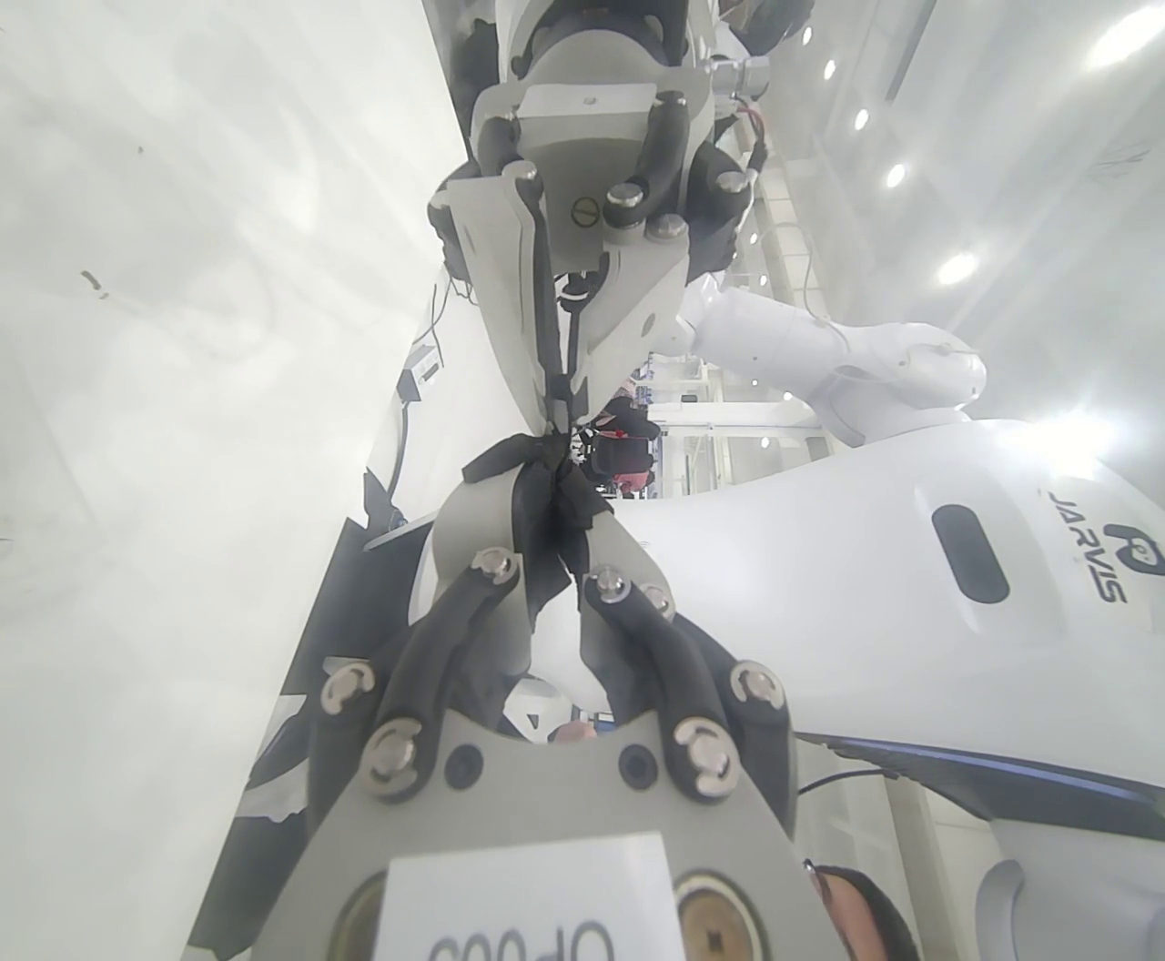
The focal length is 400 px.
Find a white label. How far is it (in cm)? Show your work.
Position in the image: (596, 899)
Edge pixels: (384, 896), (673, 896)
Span in the image = 673 - 384 = 289 px
Actual span ≈ 3.2 cm
Distance = focal length × actual span / span in the image = 400 × 3.2 / 289 = 4.4 cm
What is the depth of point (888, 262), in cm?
438.1
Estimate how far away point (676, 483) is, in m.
4.936
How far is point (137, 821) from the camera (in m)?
0.212
